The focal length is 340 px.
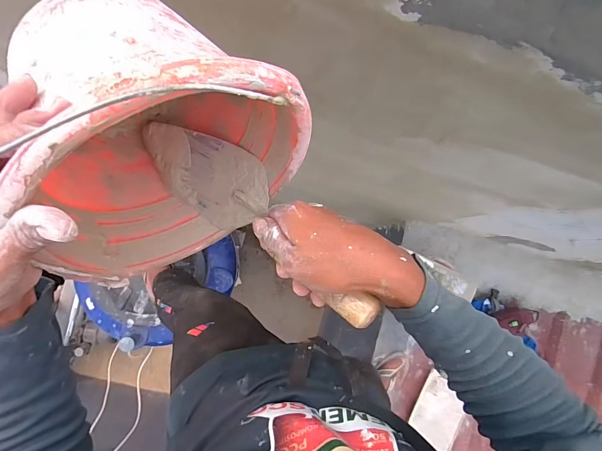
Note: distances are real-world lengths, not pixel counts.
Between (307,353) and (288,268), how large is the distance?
10.22 inches

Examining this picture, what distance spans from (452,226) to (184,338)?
1.068 meters

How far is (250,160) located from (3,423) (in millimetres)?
301

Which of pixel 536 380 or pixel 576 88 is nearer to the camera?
pixel 536 380

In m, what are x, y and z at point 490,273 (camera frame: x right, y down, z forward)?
(0.785, 0.197, 1.410)

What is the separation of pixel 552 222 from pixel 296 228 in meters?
0.996

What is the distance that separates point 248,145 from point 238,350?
0.360m

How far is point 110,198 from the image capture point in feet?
1.127

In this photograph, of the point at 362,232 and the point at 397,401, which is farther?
the point at 397,401

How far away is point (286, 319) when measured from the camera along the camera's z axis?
7.684ft

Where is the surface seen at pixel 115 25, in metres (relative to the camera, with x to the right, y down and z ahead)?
(-0.124, -0.133, 0.228)

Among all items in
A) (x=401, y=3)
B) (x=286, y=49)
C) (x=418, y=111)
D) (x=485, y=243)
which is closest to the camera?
(x=401, y=3)

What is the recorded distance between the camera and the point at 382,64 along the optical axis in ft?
1.422

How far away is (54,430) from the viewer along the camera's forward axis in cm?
28.8

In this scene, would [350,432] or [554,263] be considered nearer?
[350,432]

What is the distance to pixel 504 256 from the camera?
137.7 cm

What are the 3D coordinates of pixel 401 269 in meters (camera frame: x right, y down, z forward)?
(0.077, 0.034, 0.261)

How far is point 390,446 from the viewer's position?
32.7 centimetres

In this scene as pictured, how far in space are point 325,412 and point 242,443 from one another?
95mm

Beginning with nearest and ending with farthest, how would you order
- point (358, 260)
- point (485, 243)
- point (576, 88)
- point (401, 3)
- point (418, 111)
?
point (358, 260) → point (401, 3) → point (576, 88) → point (418, 111) → point (485, 243)

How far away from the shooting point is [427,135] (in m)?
0.601

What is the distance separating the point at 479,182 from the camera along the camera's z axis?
2.560 feet

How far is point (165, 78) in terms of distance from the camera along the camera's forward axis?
0.179 metres
